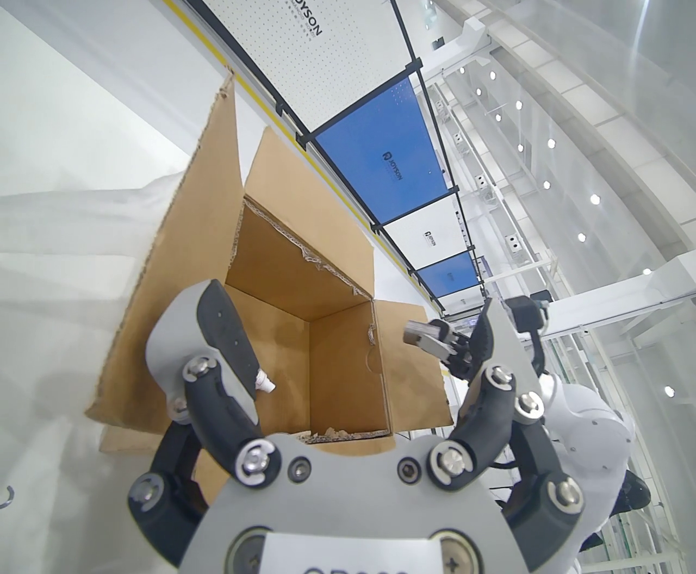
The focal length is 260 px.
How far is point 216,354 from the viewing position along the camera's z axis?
0.271 feet

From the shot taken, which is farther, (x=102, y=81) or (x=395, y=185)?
(x=395, y=185)

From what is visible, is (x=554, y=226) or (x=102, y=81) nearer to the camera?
(x=102, y=81)

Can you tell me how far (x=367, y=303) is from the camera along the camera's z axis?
1.618 ft

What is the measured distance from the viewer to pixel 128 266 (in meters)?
0.294

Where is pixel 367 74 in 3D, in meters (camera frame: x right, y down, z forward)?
(0.099, -1.642, 1.934)

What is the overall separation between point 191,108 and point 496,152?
704.6 centimetres

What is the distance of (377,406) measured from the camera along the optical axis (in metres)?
0.403

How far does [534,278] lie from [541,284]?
21.1 centimetres

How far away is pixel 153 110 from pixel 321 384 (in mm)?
1450

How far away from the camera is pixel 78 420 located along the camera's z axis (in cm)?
21.6

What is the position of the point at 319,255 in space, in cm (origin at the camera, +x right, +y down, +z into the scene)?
(-4.9, -4.6, 37.0)

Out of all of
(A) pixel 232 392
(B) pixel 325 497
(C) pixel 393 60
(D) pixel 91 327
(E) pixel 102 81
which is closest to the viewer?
(B) pixel 325 497

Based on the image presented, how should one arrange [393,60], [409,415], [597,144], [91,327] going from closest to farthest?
[91,327] → [409,415] → [393,60] → [597,144]

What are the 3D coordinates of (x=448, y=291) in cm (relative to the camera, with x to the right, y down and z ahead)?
(181.8, 6.6, 499.8)

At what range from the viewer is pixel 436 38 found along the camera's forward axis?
5.205 meters

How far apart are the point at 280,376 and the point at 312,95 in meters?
2.363

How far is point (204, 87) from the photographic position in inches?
57.03

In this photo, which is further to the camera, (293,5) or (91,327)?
(293,5)

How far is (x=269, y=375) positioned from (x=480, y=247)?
6.603 metres

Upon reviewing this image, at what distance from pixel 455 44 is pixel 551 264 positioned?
200.35 inches

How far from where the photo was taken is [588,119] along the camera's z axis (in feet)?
13.115

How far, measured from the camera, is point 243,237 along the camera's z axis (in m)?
0.314
